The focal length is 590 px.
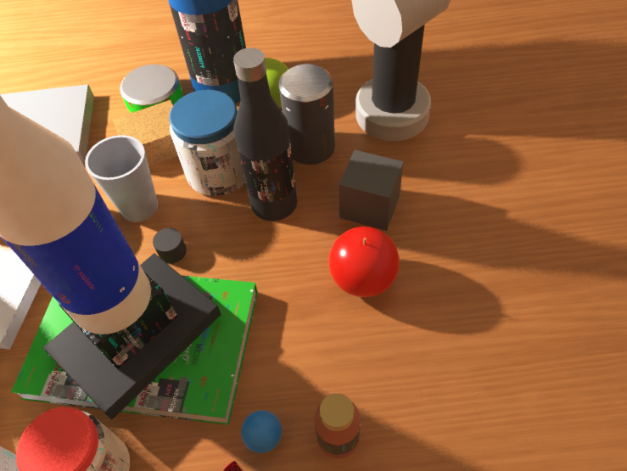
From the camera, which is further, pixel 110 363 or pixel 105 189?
pixel 105 189

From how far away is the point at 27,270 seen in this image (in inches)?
27.35

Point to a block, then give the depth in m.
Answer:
[370, 189], 0.678 m

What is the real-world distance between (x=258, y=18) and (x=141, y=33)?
19.4cm

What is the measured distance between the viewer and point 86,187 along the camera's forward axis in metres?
0.428

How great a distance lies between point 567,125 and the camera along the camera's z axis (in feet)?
2.653

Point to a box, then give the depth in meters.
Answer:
(150, 131), 0.780 meters

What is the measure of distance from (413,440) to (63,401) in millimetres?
364

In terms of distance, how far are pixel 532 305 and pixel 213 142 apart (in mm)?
411

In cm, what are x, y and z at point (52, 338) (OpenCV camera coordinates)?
(-28.2, 11.1, 64.0)

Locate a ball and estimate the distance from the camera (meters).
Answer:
(261, 431), 0.557 meters

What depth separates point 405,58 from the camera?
28.13 inches

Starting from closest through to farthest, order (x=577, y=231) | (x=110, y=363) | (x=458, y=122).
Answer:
1. (x=110, y=363)
2. (x=577, y=231)
3. (x=458, y=122)

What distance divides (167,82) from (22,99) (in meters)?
0.213

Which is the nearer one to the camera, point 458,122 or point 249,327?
point 249,327

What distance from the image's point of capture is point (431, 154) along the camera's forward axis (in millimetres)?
791

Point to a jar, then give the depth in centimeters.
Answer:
(207, 142), 68.4 centimeters

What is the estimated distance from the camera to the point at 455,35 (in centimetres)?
92.8

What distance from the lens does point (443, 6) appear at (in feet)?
2.226

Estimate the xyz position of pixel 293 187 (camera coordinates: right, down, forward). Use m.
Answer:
(-0.024, -0.059, 0.720)

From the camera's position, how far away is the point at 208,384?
601 mm
